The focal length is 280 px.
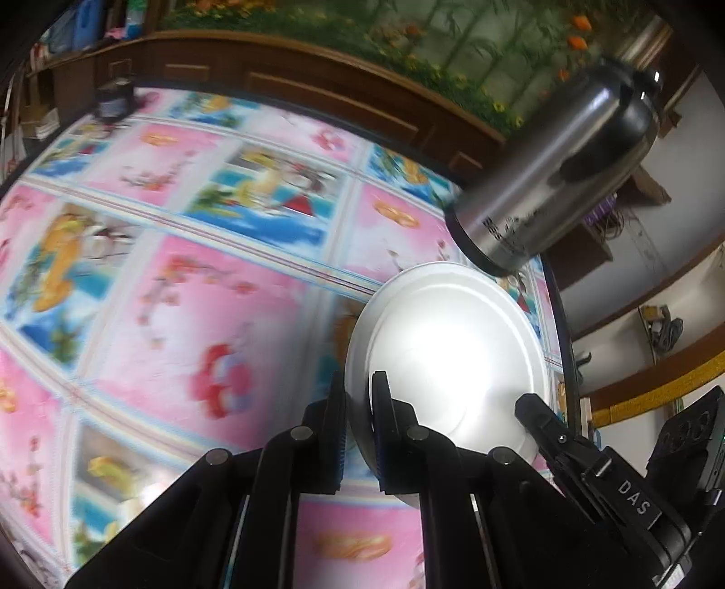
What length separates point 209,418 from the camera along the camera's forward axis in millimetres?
138

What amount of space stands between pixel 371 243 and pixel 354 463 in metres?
0.18

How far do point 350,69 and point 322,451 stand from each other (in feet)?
3.42

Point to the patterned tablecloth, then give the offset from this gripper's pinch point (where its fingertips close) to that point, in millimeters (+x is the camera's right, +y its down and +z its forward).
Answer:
(190,280), offset (-117, -53, 38)

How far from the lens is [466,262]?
0.979ft

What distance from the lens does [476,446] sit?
0.471 ft

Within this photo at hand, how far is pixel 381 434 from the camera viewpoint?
0.08 m

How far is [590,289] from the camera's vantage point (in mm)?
1109

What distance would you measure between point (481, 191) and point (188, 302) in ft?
0.97

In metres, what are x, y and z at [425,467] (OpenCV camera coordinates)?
(0.018, 0.043, 0.065)

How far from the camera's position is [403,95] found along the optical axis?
29.84 inches

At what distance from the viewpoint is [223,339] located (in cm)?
16.2

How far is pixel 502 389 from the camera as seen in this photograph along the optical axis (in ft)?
0.51

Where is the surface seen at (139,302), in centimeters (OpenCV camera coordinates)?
(-14.8, -0.3, 14.6)

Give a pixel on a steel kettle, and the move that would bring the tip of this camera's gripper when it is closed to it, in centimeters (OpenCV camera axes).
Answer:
(553,181), offset (18.5, -15.4, 6.7)

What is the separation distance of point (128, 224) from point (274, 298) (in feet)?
0.47

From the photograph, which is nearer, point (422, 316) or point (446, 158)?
point (422, 316)

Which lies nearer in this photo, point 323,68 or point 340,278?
point 340,278

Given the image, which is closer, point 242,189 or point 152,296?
point 152,296
